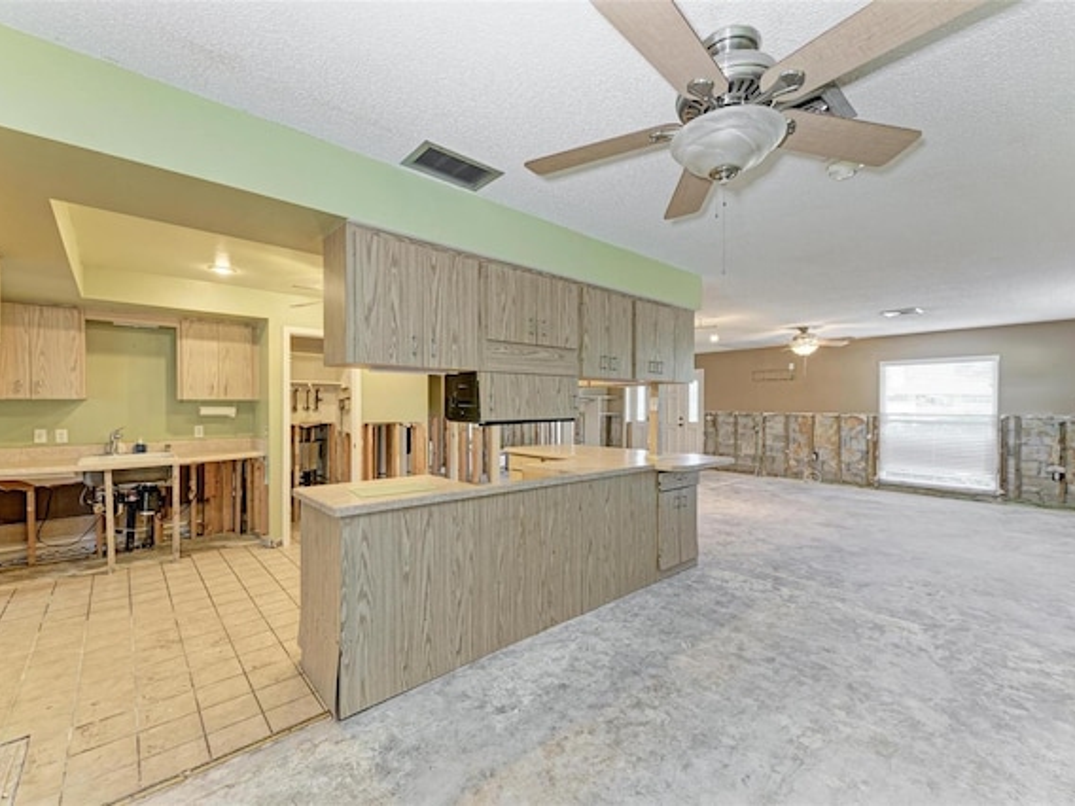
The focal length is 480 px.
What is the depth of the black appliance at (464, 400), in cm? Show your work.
Edges: (462, 372), (462, 422)
True span: about 29.7 cm
Apparent span = 422 - 372 = 50 px
Depth = focal length * true span / apparent span = 480 * 29.7 / 50 = 285.1 cm
